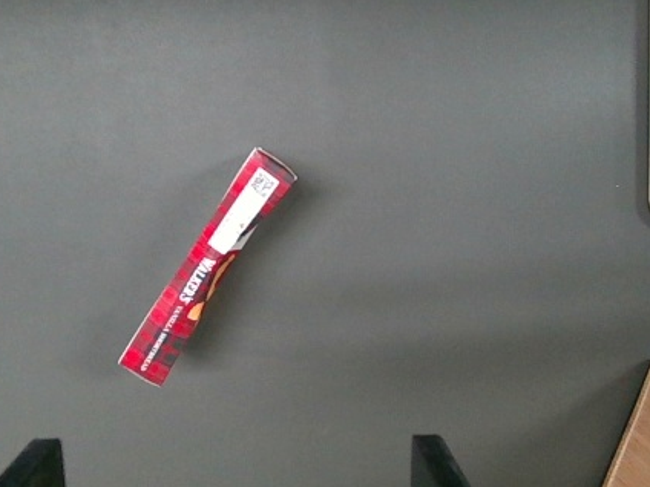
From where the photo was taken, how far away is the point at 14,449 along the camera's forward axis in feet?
1.90

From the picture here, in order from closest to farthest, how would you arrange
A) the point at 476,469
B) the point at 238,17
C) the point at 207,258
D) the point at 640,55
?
the point at 207,258 < the point at 238,17 < the point at 640,55 < the point at 476,469

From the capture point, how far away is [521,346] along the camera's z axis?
0.61 meters

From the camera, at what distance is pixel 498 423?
617 millimetres

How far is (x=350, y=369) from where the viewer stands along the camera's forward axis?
0.59 metres

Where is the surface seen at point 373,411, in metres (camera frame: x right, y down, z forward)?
(0.047, 0.169, 0.601)

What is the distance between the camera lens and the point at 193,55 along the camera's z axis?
537 mm

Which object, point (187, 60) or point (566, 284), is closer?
point (187, 60)

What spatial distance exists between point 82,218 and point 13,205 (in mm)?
66

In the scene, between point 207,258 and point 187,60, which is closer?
point 207,258

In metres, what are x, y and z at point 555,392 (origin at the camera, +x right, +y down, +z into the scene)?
(0.231, 0.151, 0.615)

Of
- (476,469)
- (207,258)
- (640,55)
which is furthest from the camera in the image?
(476,469)

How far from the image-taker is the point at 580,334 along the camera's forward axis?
0.61 m

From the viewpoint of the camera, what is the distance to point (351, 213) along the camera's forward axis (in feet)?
1.87

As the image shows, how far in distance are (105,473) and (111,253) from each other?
22.7cm

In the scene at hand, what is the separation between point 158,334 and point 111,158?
17.3cm

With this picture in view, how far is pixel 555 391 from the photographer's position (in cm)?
61.5

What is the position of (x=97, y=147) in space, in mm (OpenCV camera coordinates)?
(-213, -89, 540)

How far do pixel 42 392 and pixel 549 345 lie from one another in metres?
0.51

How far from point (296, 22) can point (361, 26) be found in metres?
0.06

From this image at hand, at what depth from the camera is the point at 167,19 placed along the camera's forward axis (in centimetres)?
53.0

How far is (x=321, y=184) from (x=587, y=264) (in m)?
0.27

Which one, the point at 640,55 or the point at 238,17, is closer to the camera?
the point at 238,17
